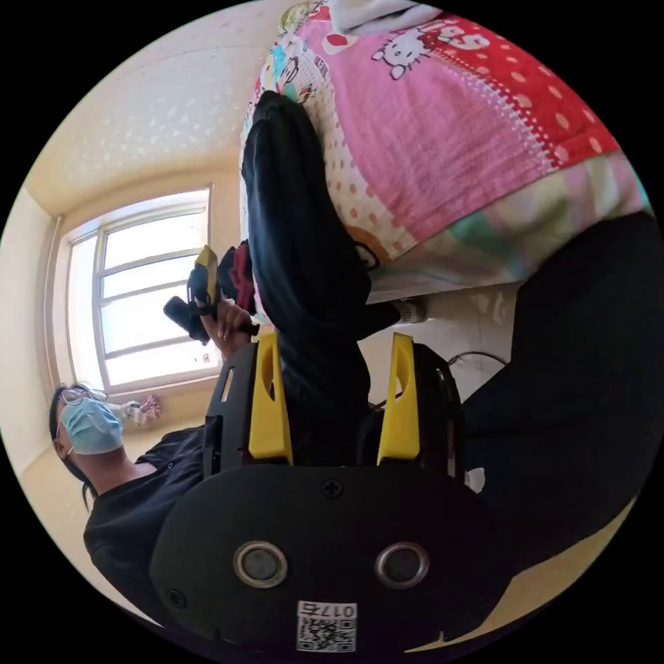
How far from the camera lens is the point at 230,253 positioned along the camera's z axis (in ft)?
2.94

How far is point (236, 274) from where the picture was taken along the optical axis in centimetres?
86.3

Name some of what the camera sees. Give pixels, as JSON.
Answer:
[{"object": "bed", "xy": [443, 131]}]
